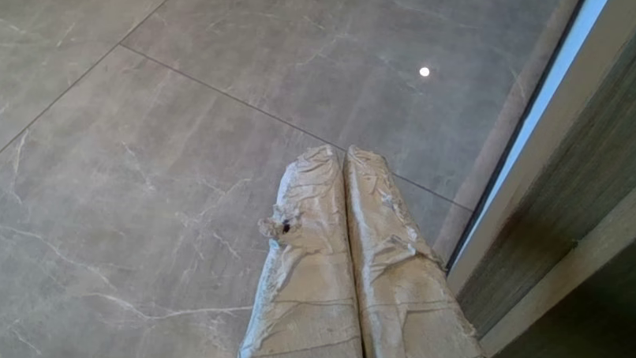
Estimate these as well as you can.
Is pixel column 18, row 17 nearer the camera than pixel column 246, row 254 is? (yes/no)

No.

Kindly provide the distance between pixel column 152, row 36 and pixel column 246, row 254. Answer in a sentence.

In the real scene, pixel column 152, row 36 and pixel column 246, row 254 are separated by 22.2 inches, point to point.

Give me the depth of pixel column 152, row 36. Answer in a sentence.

Seen from the camera, pixel column 152, row 36 lies at a depth of 43.2 inches.

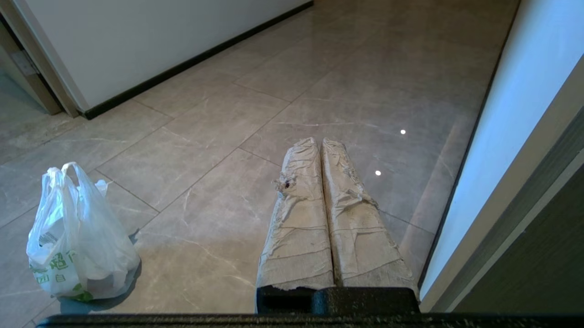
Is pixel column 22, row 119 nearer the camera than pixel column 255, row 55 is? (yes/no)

Yes.

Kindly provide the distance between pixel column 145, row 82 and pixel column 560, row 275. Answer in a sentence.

In the real scene, pixel column 145, row 82 and pixel column 560, row 275 are separated by 71.2 inches, point to point.

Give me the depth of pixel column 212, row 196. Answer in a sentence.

Seen from the camera, pixel column 212, row 196 lies at a depth of 41.4 inches.

